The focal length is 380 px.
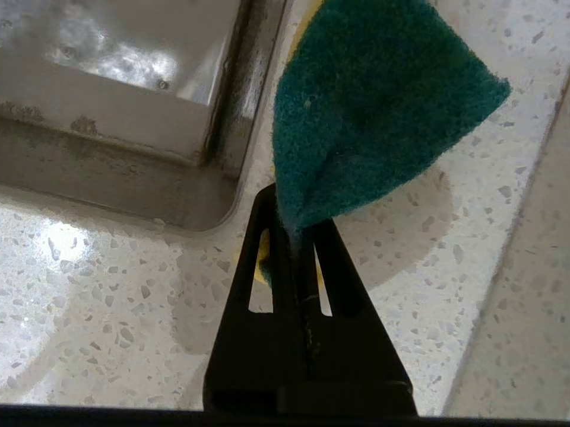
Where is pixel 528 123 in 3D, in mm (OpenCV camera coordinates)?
(100, -37, 166)

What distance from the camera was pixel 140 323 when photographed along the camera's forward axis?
13.1 cm

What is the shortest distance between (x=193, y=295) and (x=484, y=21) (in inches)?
6.02

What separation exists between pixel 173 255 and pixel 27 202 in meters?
0.055

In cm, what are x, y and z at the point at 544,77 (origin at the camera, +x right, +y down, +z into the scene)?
(10.6, -5.6, 16.5)

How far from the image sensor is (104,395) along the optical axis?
0.434 feet

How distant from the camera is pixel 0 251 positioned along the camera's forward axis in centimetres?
11.9

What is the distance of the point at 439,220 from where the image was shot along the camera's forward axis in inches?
6.20

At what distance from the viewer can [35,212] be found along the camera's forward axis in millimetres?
121

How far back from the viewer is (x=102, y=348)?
5.11 inches

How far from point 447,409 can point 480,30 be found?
0.154 m

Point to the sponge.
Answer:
(374,100)

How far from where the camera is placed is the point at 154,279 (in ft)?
0.428

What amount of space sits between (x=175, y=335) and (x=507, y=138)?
0.153 meters

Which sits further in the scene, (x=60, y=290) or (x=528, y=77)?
(x=528, y=77)

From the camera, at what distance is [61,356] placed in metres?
0.127

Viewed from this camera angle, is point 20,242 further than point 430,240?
No
